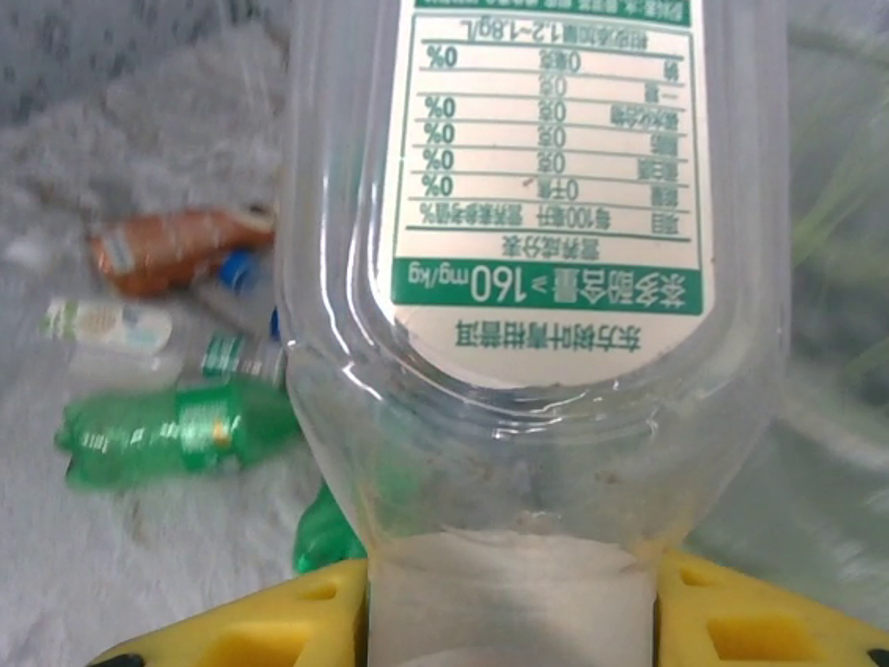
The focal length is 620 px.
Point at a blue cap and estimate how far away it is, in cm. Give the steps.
Position in the image: (239, 267)
Opposite edges: (229, 287), (250, 252)
Apparent span = √((250 − 229)² + (287 − 252)²) = 41 px
True span ≈ 3.3 cm
Distance from the camera = focal length × true span / apparent span = 620 × 3.3 / 41 = 49.9 cm
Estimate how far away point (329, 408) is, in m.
0.079
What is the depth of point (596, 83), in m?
0.077
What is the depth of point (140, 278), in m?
0.453
